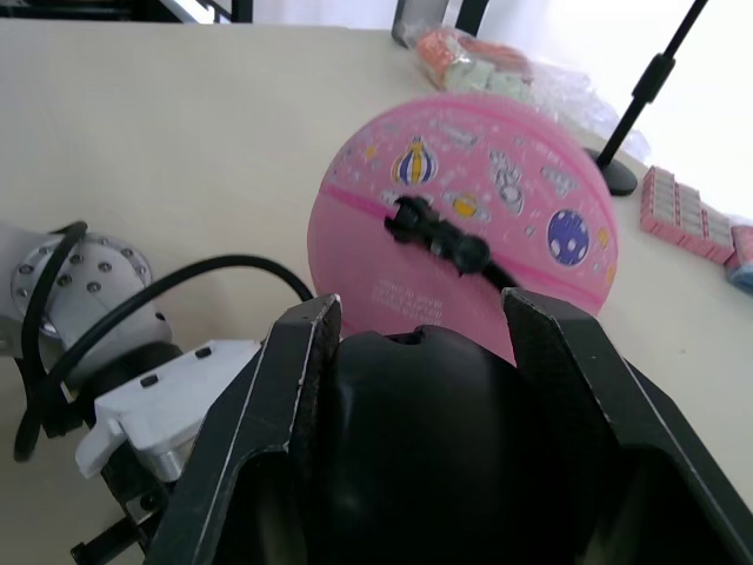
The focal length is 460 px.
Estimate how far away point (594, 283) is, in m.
0.221
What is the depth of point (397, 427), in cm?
6.6
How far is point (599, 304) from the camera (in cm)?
23.2
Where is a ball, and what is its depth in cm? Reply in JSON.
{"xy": [492, 165], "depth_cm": 20.4}
